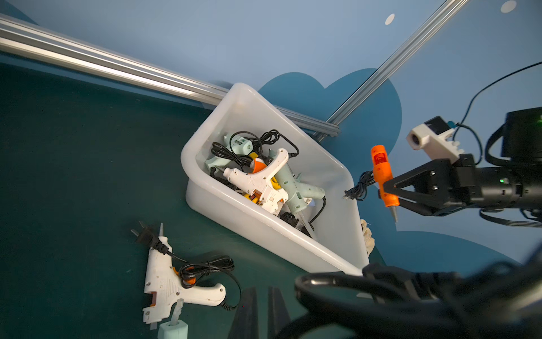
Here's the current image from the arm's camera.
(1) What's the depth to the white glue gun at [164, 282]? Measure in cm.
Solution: 25.3 centimeters
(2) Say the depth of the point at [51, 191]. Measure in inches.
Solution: 9.6 inches
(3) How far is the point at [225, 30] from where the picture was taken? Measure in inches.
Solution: 15.0 inches
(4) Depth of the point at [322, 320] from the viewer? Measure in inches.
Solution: 2.5 inches
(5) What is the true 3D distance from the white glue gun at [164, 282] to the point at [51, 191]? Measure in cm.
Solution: 18.1 centimeters
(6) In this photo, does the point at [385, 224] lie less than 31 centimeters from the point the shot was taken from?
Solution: no
